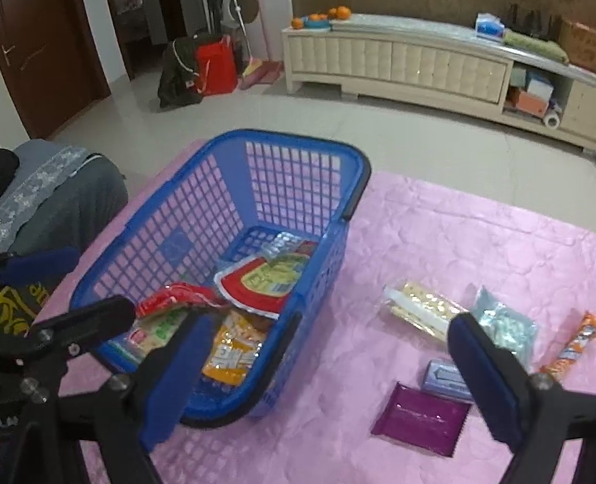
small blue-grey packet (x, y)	<446, 379>
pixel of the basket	<287, 136>
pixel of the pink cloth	<589, 249>
